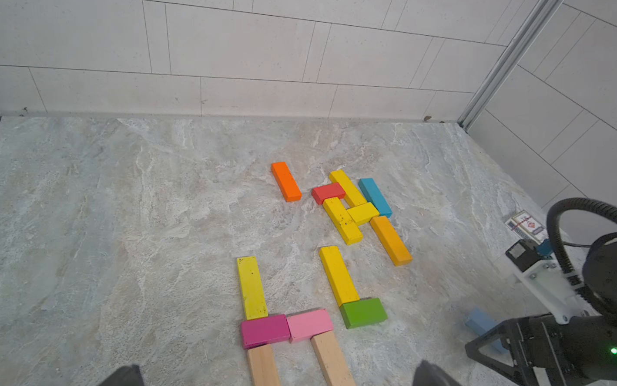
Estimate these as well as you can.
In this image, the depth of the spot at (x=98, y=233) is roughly 0.379 metres.
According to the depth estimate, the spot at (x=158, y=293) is 0.350 metres from the camera.
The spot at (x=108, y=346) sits 0.298 metres from the camera.
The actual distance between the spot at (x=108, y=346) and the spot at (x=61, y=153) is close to 0.331 metres.
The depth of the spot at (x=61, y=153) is 0.452 metres.
